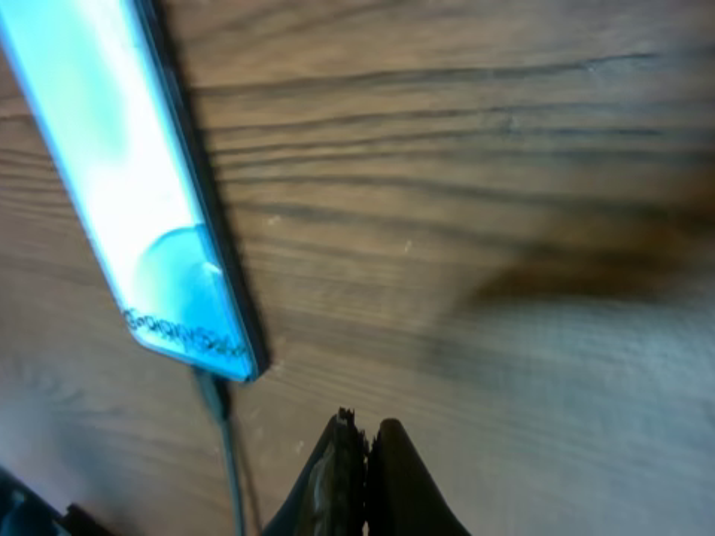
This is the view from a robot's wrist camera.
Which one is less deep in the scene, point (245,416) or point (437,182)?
point (437,182)
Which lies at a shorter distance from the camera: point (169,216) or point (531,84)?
point (531,84)
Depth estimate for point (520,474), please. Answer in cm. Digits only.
12.0
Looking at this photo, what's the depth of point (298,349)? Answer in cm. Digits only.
15.2
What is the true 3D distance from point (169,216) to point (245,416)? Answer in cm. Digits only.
8.8
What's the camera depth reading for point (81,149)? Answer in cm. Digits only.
15.8
